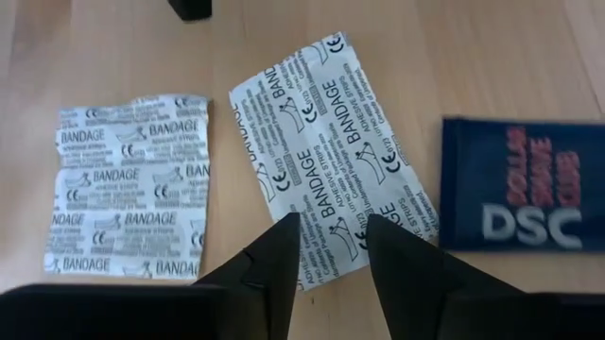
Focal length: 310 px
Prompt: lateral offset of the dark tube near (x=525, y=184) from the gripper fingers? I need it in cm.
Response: right: 5.8

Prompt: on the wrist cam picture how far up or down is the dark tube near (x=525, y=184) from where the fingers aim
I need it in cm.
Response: up: 2.0

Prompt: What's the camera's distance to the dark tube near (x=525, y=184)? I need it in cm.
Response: 9.4

